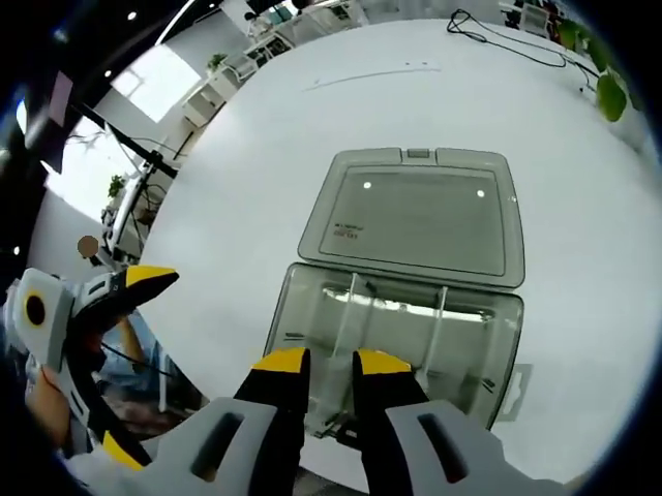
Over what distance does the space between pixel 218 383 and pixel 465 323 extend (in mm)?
265

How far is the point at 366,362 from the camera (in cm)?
9.1

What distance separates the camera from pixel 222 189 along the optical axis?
339 mm

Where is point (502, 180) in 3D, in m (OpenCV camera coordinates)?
(0.134, -0.057, 0.126)

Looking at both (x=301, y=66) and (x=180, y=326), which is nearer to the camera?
(x=180, y=326)

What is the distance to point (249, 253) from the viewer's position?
24.8 centimetres

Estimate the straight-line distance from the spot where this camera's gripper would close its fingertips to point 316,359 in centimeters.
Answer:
5.4

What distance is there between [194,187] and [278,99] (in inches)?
10.98

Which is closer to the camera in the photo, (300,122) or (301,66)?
(300,122)

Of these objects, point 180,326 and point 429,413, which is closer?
point 429,413

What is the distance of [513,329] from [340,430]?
5.61 inches

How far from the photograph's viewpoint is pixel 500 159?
128 mm

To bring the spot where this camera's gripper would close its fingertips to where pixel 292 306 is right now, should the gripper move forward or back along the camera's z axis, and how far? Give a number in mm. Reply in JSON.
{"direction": "forward", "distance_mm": 32}

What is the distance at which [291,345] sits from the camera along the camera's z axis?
162 millimetres

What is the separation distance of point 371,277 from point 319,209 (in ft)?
0.253

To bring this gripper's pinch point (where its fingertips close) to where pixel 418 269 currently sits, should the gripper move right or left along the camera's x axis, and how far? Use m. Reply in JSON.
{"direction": "right", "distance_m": 0.052}

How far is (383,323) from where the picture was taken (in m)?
0.158

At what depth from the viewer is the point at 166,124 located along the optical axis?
2910 millimetres

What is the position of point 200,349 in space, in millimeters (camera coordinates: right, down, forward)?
(-176, 130, 233)

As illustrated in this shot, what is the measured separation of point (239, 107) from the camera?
51.7cm

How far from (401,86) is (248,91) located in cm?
59.6

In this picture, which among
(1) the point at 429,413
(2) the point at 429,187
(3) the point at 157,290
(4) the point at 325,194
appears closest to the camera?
(1) the point at 429,413

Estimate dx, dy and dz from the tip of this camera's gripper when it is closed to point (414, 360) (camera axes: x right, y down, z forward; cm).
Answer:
(5.6, 1.7, 1.2)

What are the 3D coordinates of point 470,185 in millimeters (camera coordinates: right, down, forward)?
(109, -53, 143)

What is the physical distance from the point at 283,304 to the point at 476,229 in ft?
0.484

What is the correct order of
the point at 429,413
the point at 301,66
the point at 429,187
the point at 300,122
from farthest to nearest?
the point at 301,66 > the point at 300,122 > the point at 429,187 > the point at 429,413

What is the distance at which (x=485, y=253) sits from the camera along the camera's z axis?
4.69 inches
